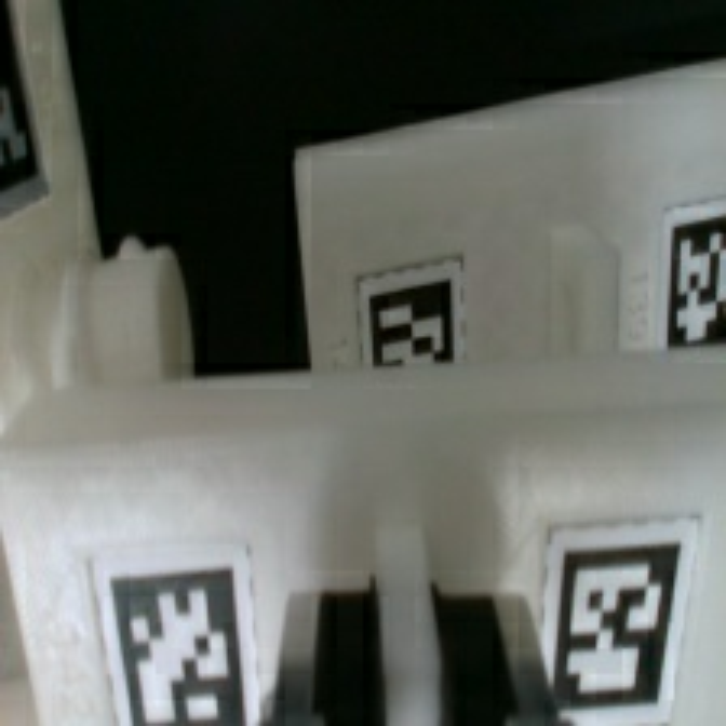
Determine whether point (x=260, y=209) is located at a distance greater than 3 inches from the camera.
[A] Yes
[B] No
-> A
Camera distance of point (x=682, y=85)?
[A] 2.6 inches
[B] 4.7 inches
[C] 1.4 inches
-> B
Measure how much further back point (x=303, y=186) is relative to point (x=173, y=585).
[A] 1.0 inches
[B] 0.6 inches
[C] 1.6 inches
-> C
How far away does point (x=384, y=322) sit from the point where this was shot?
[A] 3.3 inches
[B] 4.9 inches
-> B
